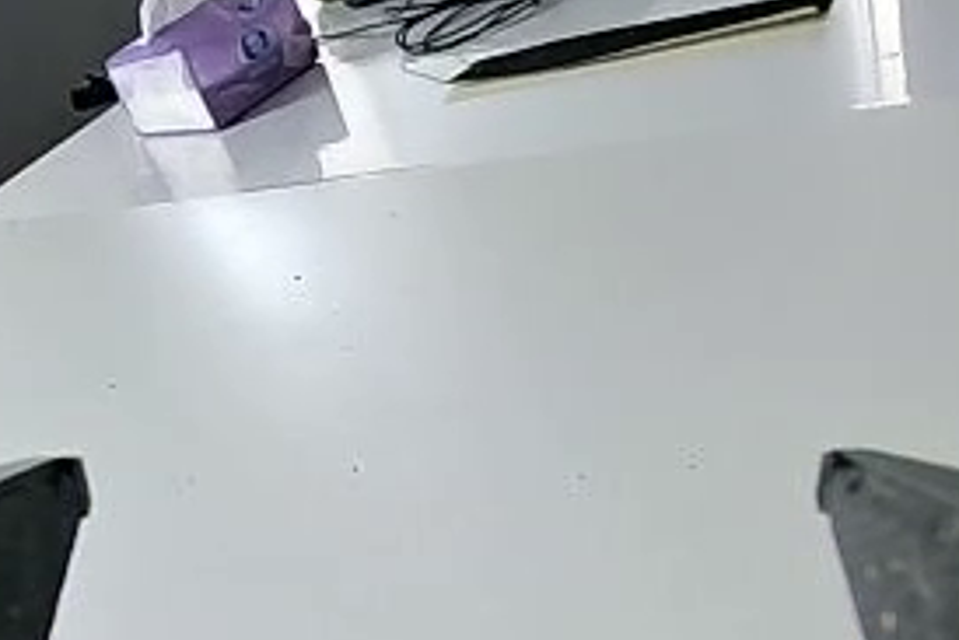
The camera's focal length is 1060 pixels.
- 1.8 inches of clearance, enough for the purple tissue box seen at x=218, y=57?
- No.
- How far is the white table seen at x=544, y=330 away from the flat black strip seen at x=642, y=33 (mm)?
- 289 millimetres.
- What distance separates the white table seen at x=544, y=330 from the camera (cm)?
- 38.5 centimetres.
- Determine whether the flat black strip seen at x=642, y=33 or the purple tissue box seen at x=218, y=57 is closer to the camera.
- The flat black strip.
